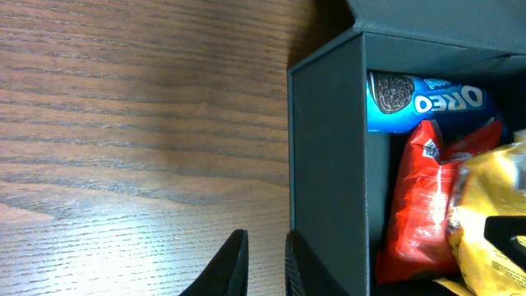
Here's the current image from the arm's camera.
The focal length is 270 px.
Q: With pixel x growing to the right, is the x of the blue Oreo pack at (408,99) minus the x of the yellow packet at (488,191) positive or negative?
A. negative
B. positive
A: A. negative
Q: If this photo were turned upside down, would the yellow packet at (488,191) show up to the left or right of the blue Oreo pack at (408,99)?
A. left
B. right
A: A. left
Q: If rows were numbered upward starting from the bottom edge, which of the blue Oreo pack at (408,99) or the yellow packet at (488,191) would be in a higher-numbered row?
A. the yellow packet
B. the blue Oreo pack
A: B. the blue Oreo pack
